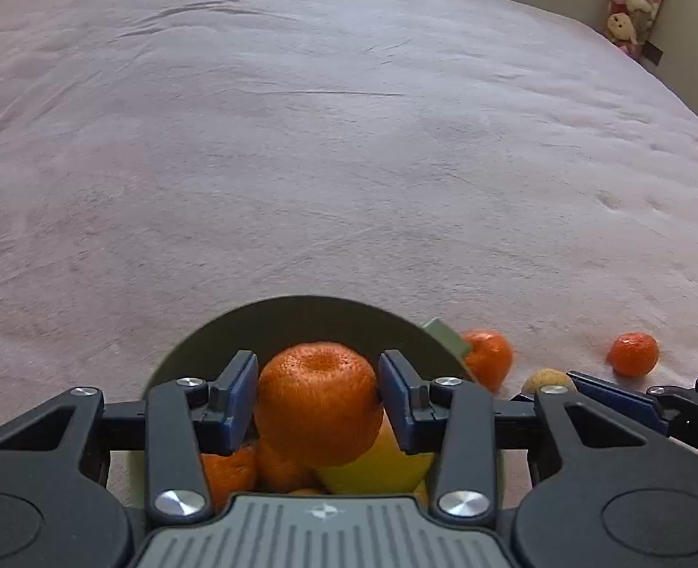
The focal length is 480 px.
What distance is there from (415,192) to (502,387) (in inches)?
9.46

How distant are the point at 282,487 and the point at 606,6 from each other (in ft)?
9.076

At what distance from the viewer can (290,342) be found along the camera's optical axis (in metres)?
0.303

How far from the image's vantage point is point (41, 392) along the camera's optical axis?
28.4 centimetres

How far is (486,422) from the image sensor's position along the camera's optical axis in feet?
0.298

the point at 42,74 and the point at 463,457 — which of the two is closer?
the point at 463,457

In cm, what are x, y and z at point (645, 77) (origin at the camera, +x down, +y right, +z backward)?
(-57.7, 87.2, -112.5)

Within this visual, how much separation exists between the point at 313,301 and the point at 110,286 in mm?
181

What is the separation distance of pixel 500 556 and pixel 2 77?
832 mm

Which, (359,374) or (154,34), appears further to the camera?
(154,34)

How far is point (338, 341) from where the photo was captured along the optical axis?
307 millimetres

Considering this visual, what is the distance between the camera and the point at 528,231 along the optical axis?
0.502 meters

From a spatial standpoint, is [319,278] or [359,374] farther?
[319,278]

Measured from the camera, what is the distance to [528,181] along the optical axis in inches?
22.52

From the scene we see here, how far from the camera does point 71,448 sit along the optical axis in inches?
2.78

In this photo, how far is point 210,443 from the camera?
4.05 inches

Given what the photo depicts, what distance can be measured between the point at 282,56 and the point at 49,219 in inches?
18.87

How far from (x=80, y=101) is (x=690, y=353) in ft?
2.614

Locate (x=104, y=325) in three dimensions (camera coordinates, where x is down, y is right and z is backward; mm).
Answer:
(34, -183, -333)

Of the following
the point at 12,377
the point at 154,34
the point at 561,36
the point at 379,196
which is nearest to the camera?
the point at 12,377

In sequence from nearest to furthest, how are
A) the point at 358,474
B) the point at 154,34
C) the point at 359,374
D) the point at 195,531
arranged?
the point at 195,531 < the point at 359,374 < the point at 358,474 < the point at 154,34

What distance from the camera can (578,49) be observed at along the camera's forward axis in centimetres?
111.1

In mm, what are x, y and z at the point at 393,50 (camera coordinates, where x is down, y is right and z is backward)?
(-422, 86, -808)
